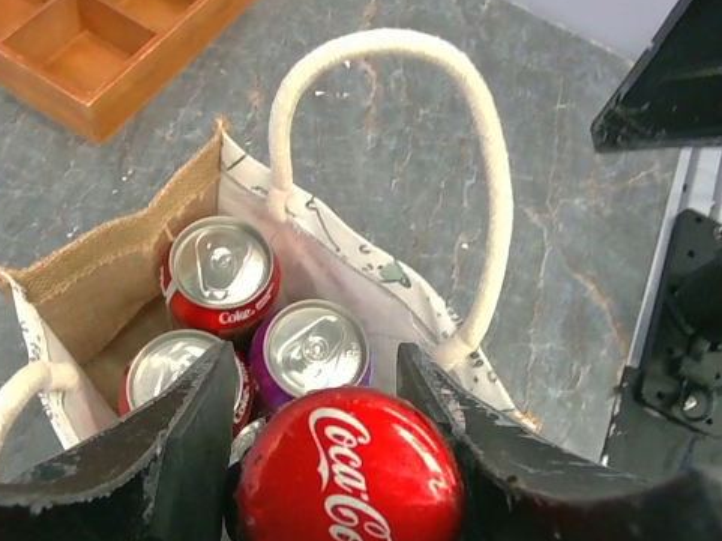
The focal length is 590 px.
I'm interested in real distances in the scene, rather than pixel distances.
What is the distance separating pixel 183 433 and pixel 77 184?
0.397 metres

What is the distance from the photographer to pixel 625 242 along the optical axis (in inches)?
20.42

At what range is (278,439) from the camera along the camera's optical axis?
8.8 cm

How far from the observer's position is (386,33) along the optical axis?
0.227 m

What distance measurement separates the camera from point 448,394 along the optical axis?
0.108 m

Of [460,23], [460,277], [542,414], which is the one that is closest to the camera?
[542,414]

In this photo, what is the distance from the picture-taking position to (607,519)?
1.74 inches

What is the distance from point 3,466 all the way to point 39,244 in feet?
0.501

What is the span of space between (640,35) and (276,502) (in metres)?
0.699

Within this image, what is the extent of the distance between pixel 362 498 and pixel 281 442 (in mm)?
15

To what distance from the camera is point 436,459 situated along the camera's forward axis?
0.085 meters

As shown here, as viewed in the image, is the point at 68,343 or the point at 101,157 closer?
the point at 68,343

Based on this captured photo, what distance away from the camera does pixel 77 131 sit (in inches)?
17.49

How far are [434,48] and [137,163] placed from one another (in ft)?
0.982

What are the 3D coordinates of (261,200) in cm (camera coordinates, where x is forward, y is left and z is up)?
(30.8, 5.3, 3.7)

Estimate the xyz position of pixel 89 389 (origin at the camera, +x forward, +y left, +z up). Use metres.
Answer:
(0.312, 0.149, -0.066)

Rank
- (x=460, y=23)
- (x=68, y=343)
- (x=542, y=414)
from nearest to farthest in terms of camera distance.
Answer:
(x=68, y=343), (x=542, y=414), (x=460, y=23)

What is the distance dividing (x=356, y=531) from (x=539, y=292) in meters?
0.421

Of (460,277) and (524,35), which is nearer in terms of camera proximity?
(460,277)

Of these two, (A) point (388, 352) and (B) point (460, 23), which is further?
(B) point (460, 23)

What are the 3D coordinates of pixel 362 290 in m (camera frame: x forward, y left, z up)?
(0.309, 0.000, -0.011)

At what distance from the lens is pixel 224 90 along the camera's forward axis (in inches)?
19.53

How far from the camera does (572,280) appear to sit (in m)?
0.489
